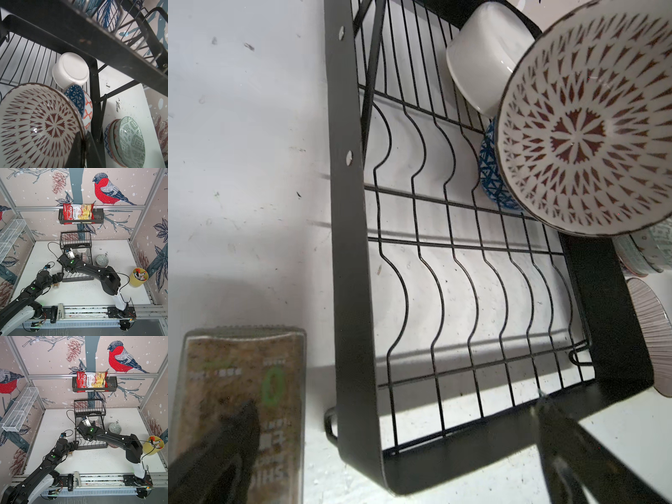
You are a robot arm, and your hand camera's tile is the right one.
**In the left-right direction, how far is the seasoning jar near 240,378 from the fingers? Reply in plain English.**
Something like 63 millimeters to the left.

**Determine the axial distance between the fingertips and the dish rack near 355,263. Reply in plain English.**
About 66 millimeters along the axis.

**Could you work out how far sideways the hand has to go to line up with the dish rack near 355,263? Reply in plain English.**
My estimate is 19 millimeters to the left.

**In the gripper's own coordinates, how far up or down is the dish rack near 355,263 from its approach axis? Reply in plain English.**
15 millimeters up.

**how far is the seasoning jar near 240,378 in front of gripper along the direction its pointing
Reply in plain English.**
22 millimeters in the pointing direction.

